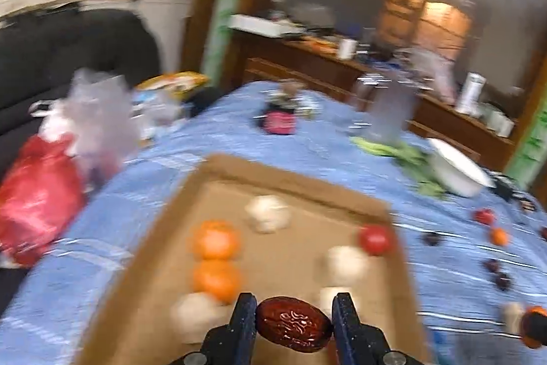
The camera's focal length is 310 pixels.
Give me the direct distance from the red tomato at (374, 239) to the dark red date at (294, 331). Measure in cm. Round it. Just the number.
20
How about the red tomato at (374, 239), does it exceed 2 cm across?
yes
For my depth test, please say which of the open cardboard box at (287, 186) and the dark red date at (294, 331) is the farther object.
open cardboard box
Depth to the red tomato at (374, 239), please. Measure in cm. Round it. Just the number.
29
